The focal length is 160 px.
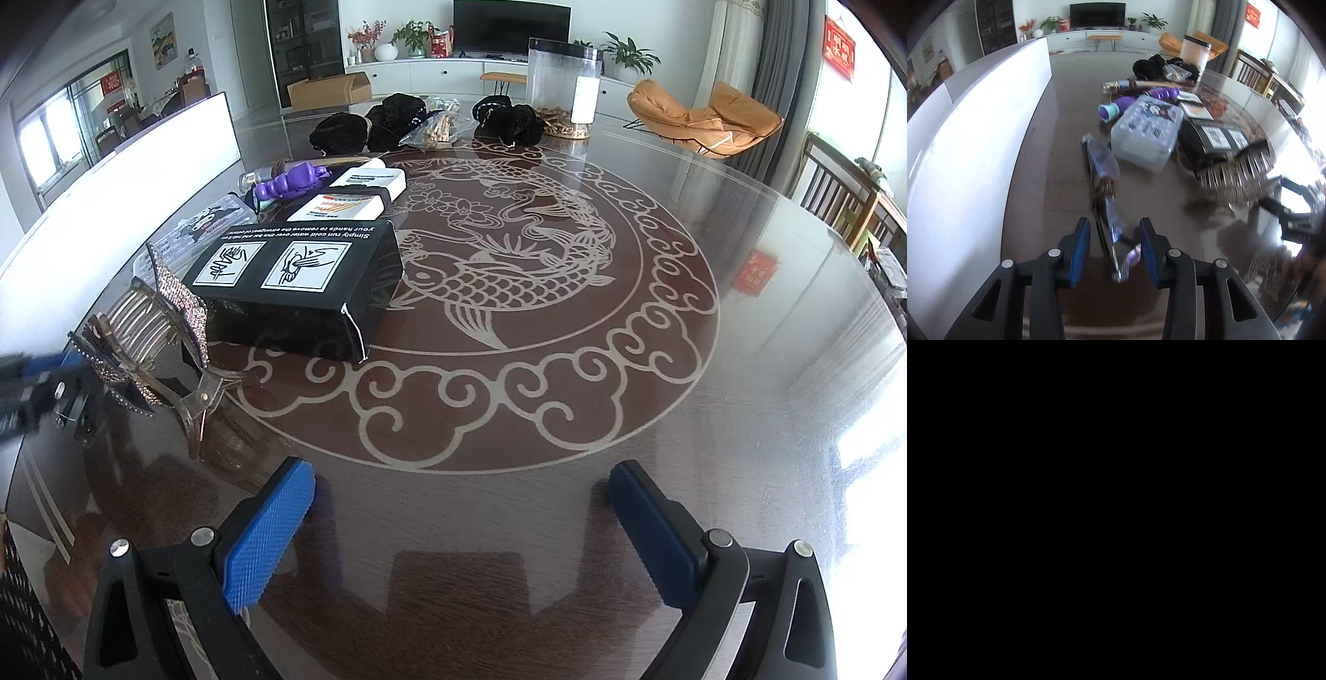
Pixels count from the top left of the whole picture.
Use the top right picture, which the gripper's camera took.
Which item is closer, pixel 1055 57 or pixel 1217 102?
pixel 1217 102

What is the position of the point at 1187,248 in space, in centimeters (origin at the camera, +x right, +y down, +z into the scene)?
(6.5, 5.8, 11.9)

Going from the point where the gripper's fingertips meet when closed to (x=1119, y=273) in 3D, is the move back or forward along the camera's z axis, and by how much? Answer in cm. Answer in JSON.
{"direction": "back", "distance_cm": 3.4}

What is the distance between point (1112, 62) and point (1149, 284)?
1.493 feet

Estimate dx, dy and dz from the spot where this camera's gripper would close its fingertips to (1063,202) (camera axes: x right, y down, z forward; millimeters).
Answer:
(-43, -16, 7)

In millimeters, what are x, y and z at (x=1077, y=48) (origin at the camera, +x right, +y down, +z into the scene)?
(-554, -2115, 1885)

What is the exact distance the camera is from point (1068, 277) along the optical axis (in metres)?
0.06

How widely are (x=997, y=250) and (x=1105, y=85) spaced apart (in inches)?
10.05

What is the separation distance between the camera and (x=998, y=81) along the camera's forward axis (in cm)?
9.9

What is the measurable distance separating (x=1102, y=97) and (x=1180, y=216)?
0.20m

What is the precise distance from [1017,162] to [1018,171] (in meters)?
0.01

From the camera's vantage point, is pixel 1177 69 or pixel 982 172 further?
pixel 1177 69

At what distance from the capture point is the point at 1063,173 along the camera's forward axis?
15.3 cm

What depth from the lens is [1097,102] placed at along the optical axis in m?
0.22

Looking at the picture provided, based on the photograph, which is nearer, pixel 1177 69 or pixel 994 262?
pixel 994 262

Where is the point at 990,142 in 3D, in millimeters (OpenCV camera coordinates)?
(-104, -33, 106)

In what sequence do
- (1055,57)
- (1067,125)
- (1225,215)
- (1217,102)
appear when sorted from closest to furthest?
(1225,215) → (1067,125) → (1217,102) → (1055,57)

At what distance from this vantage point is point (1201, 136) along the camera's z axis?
0.14m

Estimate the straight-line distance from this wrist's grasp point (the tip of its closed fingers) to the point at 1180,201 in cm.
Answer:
6.7

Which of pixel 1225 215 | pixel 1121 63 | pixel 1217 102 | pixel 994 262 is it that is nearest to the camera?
pixel 994 262

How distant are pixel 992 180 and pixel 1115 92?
0.22 metres

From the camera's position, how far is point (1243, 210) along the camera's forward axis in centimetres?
13.8

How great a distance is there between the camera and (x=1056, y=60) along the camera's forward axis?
1.167 feet

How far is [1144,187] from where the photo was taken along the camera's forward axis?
0.15m

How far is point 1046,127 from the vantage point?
0.19m

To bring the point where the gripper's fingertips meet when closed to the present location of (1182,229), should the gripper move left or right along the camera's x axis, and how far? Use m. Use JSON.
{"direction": "right", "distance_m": 0.062}

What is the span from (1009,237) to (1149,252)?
117 mm
